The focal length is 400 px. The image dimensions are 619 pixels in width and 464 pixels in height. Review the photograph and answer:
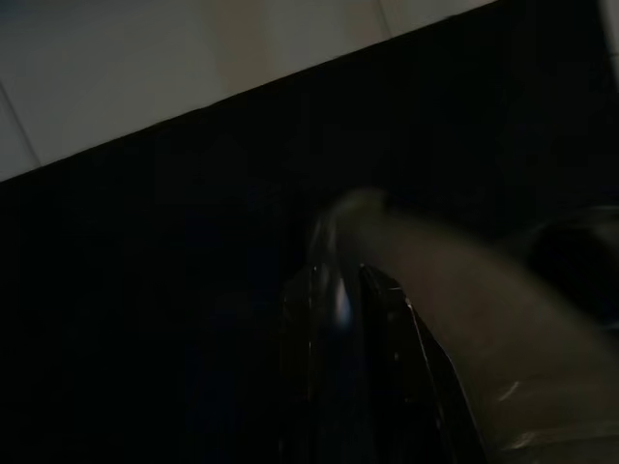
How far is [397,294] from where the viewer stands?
0.09 m

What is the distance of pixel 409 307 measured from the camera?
8.8 cm

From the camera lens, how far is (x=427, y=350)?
7.8 centimetres

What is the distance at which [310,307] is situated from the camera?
0.09 m

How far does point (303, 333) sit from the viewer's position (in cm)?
8.0

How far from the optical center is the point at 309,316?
3.34 inches

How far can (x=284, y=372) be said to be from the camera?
72mm

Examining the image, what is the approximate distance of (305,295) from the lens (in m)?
0.09
